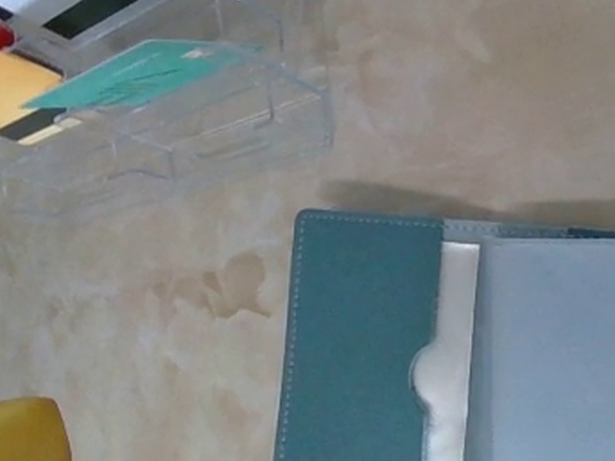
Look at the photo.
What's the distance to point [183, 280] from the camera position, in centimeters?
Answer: approximately 33.5 cm
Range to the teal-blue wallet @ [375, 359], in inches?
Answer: approximately 9.6 in
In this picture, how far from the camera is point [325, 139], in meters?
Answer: approximately 0.278 m
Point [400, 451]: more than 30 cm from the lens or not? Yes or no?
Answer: no
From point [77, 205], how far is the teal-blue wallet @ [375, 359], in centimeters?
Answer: approximately 21.9 cm
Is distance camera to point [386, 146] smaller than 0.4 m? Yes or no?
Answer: yes
